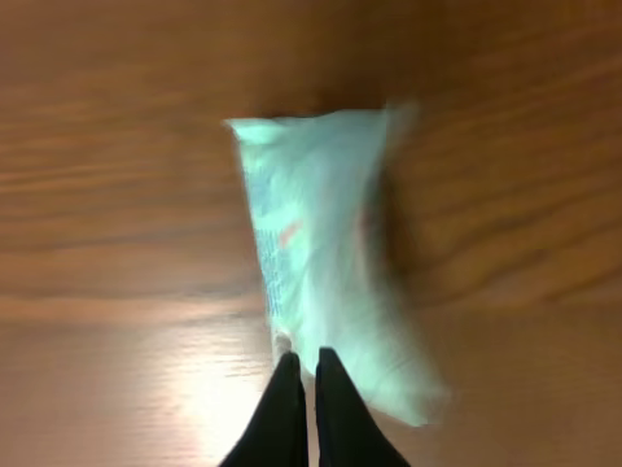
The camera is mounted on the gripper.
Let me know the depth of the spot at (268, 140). Approximately 19.8 centimetres.
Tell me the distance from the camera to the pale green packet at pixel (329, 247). Estimated at 20.5 centimetres.
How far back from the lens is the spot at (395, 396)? The depth is 22.0 centimetres.
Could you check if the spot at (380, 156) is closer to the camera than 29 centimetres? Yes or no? yes
